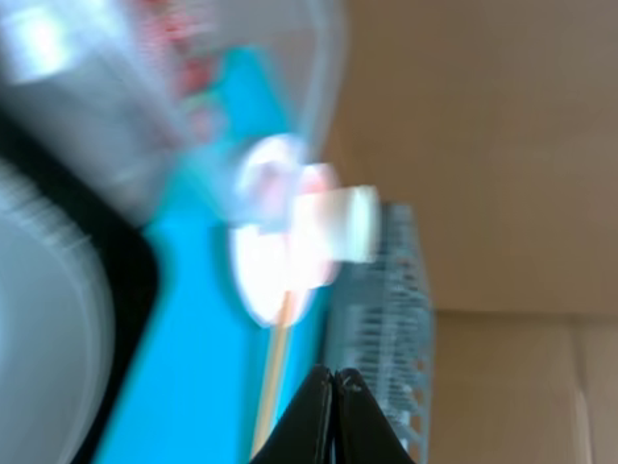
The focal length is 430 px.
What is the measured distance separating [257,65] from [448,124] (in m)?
0.352

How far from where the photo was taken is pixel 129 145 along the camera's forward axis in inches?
10.00

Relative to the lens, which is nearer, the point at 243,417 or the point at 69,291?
the point at 69,291

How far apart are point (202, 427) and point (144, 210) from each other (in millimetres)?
171

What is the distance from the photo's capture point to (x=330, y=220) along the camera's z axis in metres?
0.396

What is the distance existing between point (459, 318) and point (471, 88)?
841 millimetres

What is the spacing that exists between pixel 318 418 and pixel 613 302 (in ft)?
3.880

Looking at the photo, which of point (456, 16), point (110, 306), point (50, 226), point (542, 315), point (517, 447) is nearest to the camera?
point (50, 226)

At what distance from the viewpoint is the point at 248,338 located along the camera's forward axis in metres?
0.386

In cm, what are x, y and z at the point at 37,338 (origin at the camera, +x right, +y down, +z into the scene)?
(-12.7, 5.0, 20.7)

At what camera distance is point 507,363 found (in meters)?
1.137

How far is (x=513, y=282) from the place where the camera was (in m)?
1.003

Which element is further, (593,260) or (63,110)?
(593,260)

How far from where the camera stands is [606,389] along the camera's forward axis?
1.028 m

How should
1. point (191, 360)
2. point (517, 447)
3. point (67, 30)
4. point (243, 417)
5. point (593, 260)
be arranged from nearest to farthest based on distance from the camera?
point (67, 30), point (191, 360), point (243, 417), point (593, 260), point (517, 447)

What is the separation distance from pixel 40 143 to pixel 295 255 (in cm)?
22.7

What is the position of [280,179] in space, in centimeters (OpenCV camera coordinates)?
(-2.7, -5.0, 41.7)

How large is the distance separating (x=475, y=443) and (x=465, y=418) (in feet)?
0.205

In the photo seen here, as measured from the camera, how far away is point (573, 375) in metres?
1.069

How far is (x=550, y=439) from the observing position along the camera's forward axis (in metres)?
1.010

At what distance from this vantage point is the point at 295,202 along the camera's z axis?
413mm

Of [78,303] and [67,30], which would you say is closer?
[67,30]

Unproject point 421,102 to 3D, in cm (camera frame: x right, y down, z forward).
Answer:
(16.5, -19.1, 61.9)
